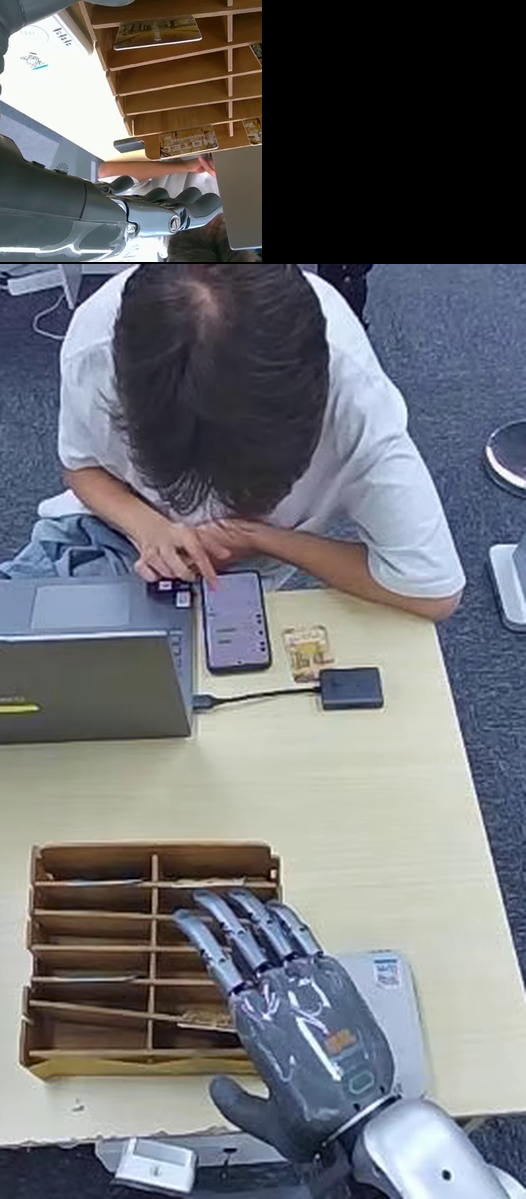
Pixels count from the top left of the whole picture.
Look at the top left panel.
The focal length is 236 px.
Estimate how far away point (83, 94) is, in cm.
36.2
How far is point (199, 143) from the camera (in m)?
0.218
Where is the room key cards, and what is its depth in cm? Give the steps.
Pixel: (158, 32)
Endpoints: (116, 36), (198, 27)
Apparent span = √((198 − 116)² + (36 − 27)²) = 82 px
Physical span ≈ 5.4 cm
Depth = focal length × physical span ÷ apparent span = 236 × 5.4 ÷ 82 = 15.5 cm
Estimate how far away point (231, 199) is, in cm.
36.2
